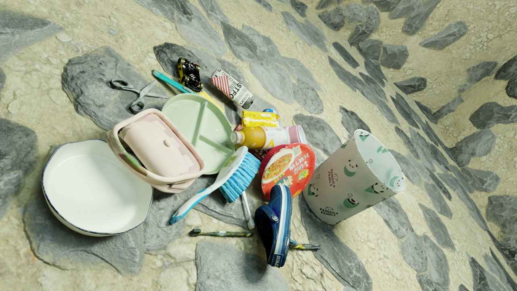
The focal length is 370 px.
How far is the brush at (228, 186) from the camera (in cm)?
90.8
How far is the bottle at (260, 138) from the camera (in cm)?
105.6
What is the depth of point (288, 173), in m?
1.037
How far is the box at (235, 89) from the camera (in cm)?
122.8
